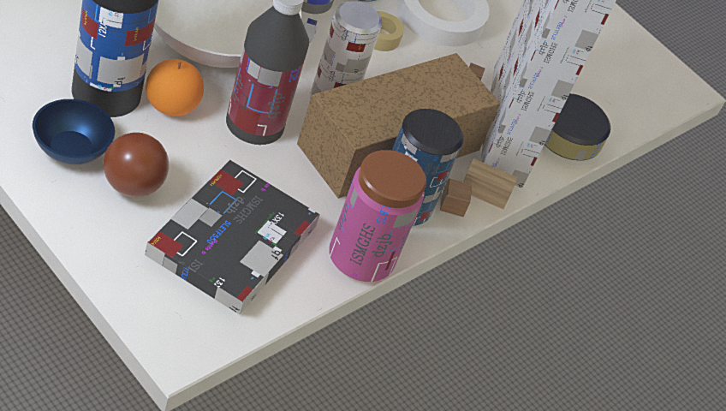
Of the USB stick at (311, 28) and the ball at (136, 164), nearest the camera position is the ball.
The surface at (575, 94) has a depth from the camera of 1.64 m.
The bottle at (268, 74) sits 1.43 m from the camera.
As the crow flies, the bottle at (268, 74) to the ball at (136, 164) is 0.17 m.
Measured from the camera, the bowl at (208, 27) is 1.61 m away.
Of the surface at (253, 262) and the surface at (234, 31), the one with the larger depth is the surface at (234, 31).
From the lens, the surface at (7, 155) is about 1.41 m away.
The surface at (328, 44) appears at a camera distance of 1.51 m.
